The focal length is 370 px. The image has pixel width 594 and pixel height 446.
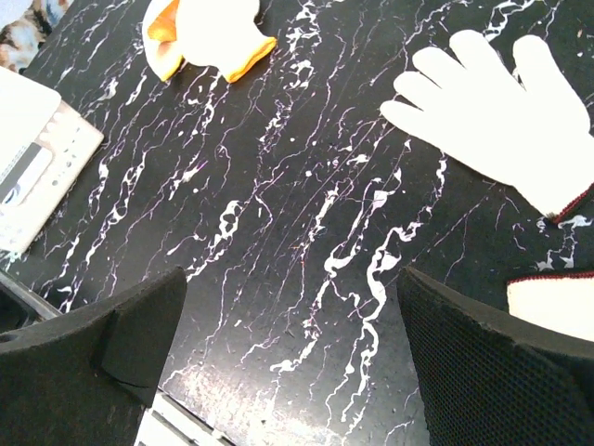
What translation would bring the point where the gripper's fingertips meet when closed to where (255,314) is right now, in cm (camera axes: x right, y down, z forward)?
(-3.8, 6.4, 19.9)

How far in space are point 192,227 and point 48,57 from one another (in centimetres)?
48.5

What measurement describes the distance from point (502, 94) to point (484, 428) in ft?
1.11

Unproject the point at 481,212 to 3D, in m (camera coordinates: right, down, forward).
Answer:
(0.159, -0.013, 0.313)

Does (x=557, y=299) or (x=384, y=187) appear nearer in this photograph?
(x=557, y=299)

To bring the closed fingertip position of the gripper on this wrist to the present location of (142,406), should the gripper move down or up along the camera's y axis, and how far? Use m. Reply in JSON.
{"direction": "down", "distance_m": 0.034}

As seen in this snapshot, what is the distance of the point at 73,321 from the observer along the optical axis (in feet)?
0.28

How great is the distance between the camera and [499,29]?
0.37m

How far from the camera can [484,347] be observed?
8.1 cm

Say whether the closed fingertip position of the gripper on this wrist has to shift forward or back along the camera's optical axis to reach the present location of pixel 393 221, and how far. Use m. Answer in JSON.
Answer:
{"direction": "forward", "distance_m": 0.186}

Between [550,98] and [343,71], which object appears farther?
[343,71]

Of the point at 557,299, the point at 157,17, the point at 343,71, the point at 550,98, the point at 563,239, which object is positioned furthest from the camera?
the point at 157,17

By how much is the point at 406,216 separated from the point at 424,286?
0.733 ft

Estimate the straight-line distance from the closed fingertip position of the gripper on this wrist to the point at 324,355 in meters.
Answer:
0.19

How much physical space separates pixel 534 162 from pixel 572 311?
0.406ft

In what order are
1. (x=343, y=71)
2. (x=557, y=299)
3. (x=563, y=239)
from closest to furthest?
(x=557, y=299) → (x=563, y=239) → (x=343, y=71)

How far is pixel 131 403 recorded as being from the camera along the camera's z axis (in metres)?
0.10

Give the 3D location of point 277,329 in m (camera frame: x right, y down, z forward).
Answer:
(-0.019, 0.095, 0.337)

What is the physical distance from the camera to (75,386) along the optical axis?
0.07 meters

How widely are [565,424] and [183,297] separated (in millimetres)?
126

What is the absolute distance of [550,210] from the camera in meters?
0.29

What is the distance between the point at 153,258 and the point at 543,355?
40.3 centimetres

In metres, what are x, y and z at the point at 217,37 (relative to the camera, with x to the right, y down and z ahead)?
(-0.106, -0.249, 0.476)

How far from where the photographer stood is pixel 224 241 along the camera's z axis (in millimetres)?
386

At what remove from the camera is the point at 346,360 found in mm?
308

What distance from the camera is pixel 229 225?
1.283 feet

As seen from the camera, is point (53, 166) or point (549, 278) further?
point (53, 166)
